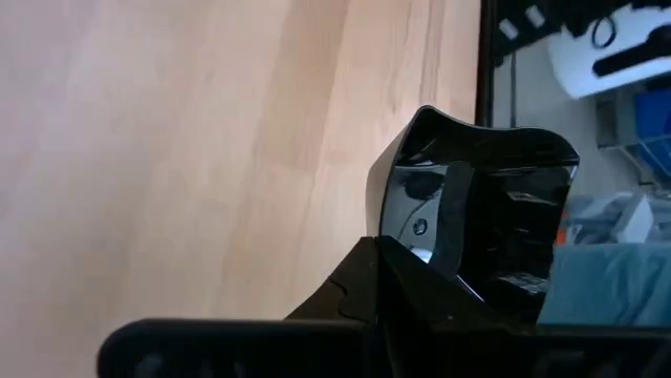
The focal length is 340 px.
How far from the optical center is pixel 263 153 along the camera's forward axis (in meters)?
0.217

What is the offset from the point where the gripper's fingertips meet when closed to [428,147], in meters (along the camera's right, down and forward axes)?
(0.026, -0.037, 0.027)

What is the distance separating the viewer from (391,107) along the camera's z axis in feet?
0.980

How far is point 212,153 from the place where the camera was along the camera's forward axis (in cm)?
19.7

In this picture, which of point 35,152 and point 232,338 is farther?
point 35,152

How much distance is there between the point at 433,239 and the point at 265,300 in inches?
4.50

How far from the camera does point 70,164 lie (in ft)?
0.510

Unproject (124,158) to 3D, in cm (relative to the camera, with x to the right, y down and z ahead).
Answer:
(-10.7, -1.7, 16.9)

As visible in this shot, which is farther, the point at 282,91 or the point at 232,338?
the point at 282,91

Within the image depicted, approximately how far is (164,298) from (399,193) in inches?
5.15

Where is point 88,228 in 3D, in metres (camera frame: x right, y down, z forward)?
(-0.116, 0.017, 0.157)

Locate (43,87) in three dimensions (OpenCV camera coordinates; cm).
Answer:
(-13.5, -4.8, 15.3)

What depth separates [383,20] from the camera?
30.7cm

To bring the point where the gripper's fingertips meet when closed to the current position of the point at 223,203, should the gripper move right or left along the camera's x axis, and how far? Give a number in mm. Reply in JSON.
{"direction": "left", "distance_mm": 77}

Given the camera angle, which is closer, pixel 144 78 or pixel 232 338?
pixel 232 338

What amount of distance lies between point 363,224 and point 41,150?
0.192 metres

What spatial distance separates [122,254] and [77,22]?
0.116 metres

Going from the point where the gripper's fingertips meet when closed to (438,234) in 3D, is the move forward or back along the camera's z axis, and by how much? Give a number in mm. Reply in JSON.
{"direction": "forward", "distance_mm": 35}

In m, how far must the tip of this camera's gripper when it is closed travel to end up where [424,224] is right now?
0.042

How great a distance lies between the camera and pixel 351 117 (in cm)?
26.8

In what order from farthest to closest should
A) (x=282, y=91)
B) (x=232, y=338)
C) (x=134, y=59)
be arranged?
(x=282, y=91) > (x=134, y=59) > (x=232, y=338)

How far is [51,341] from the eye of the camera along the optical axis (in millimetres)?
144

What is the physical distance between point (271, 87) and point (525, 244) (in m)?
0.176

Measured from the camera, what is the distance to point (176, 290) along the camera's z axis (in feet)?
0.579

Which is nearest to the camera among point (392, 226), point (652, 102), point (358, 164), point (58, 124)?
point (392, 226)

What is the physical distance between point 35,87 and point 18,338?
0.354 ft

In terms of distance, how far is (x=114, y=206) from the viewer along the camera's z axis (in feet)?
0.538
